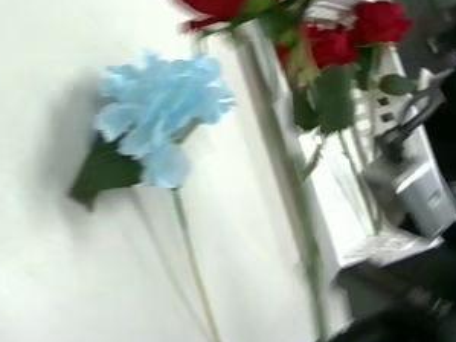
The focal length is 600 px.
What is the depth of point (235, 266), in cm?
61.0
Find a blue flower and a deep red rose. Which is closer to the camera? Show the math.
Blue flower: pixel (150, 115), depth ≈ 45.0 cm
Deep red rose: pixel (369, 23), depth ≈ 85.5 cm
Compare the depths: 45.0 < 85.5
Closer to the camera: blue flower
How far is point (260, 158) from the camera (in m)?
0.720
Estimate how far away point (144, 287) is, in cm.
49.9
